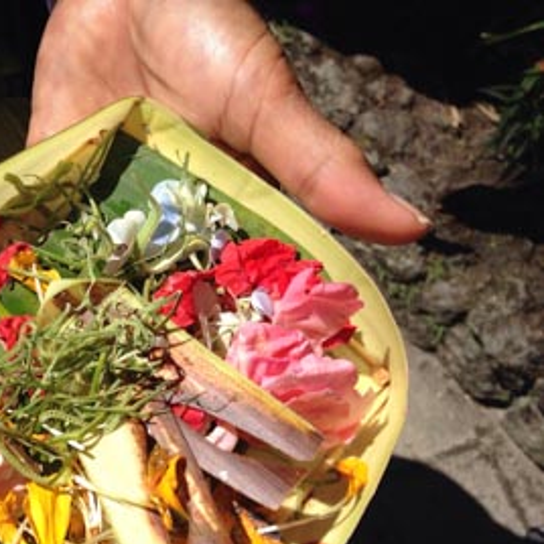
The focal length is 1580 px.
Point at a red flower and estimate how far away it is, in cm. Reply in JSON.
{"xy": [258, 266], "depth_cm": 36.6}
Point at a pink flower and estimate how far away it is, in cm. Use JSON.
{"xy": [301, 378], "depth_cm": 35.3}
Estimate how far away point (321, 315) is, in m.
0.360
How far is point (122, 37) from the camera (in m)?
0.441
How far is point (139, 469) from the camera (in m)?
0.344
